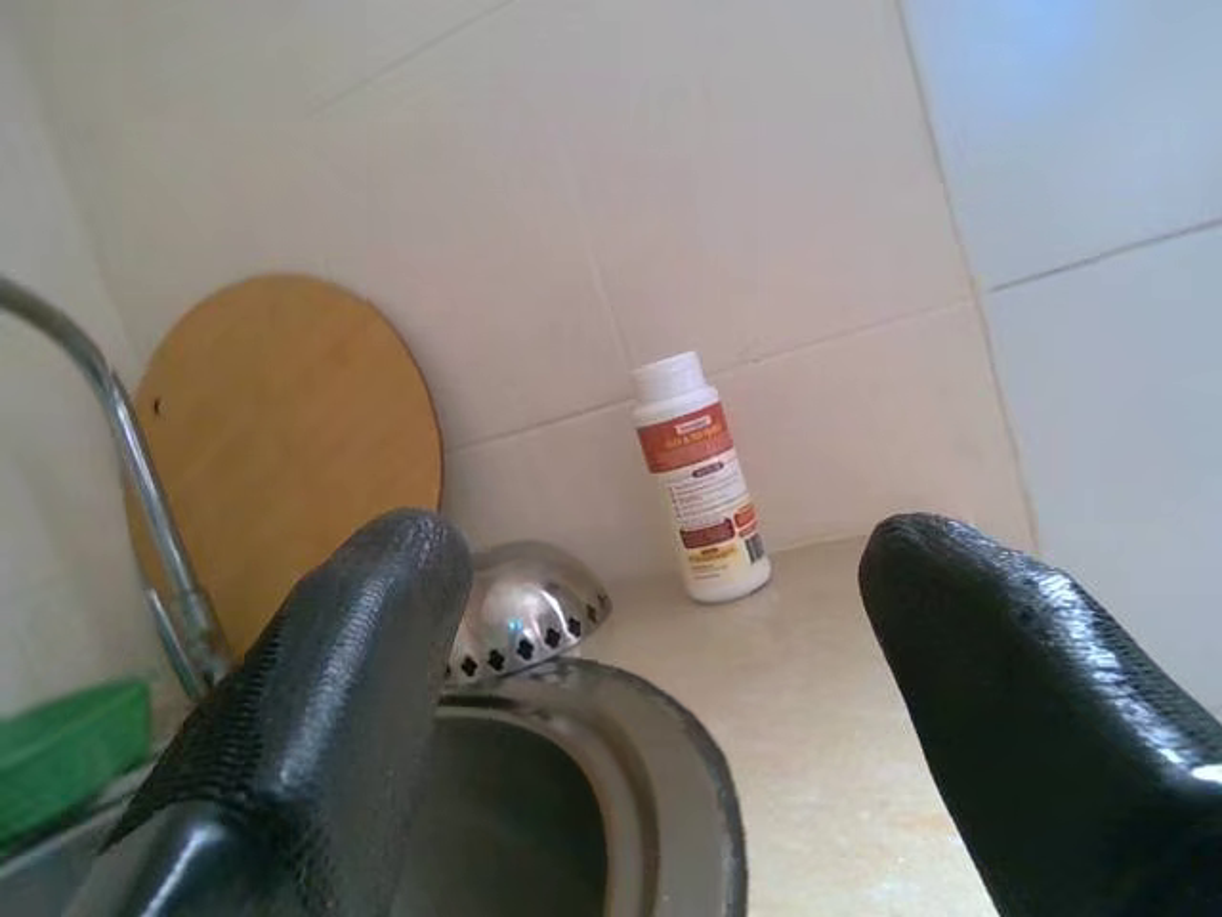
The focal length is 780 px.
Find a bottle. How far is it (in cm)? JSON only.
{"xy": [695, 476], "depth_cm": 41.5}
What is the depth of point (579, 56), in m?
0.47
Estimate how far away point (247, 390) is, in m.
0.57
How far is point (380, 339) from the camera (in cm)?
54.1
